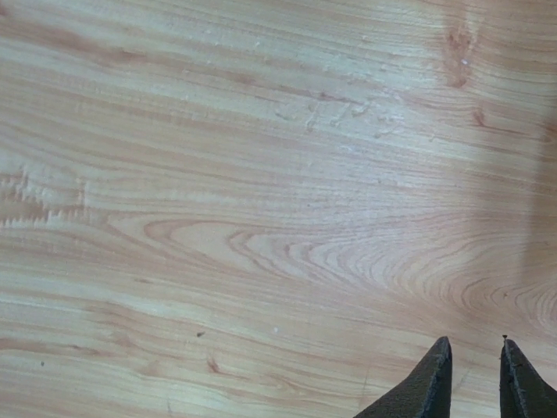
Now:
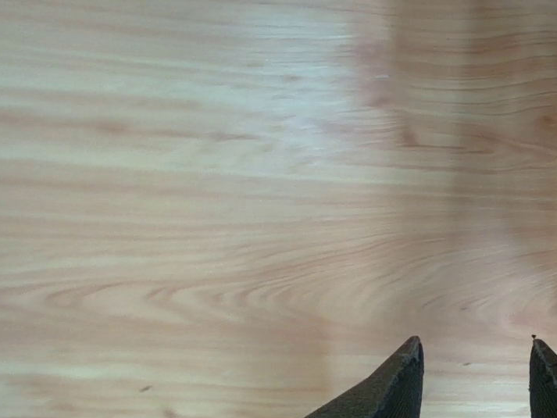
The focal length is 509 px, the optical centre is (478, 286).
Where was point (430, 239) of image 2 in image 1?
[483, 217]
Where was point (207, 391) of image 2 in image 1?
[253, 347]
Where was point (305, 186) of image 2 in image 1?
[384, 150]
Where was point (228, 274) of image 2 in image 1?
[301, 226]
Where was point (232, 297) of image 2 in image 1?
[299, 249]
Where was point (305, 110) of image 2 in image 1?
[397, 83]
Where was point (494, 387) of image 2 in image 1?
hidden
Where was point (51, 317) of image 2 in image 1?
[143, 245]
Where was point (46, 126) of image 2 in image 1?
[195, 72]
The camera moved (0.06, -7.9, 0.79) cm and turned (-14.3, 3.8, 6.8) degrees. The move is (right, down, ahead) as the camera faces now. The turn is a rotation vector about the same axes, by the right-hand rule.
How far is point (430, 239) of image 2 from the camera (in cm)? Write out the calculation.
Match in image 1: (483, 217)
Lens distortion: small
Without the rotation = (483, 217) rotated by (14.3, -3.8, -6.8) degrees = (432, 82)
Shift in y = 82 - 239 = -157 px
Pixels from centre = 82 - 286 = -204 px
Depth = (focal length * move down - pixels from centre * move ahead) / shift = (509 * (-7.9) - (-204) * 0.79) / (-157) = (-4021.1 - (-161.16)) / (-157) = -3859.94 / (-157) = 24.6 cm
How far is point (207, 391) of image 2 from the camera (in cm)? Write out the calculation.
Match in image 1: (253, 347)
Lens distortion: small
Without the rotation = (253, 347) rotated by (14.3, -3.8, -6.8) degrees = (214, 249)
Shift in y = 249 - 391 = -142 px
Pixels from centre = 249 - 286 = -37 px
Depth = (focal length * move down - pixels from centre * move ahead) / shift = (509 * (-7.9) - (-37) * 0.79) / (-142) = (-4021.1 - (-29.23)) / (-142) = -3991.87 / (-142) = 28.1 cm
